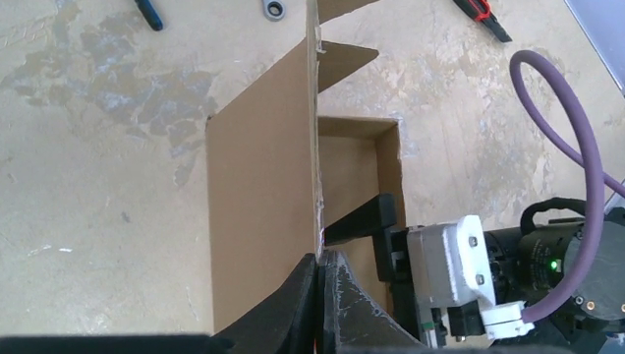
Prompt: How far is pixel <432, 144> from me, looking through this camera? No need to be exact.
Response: about 49cm

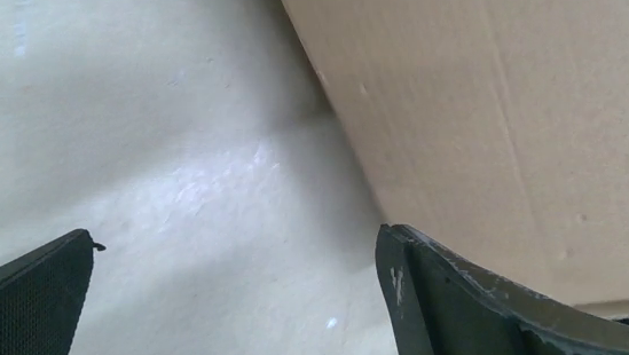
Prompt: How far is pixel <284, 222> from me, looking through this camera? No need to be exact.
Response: about 23cm

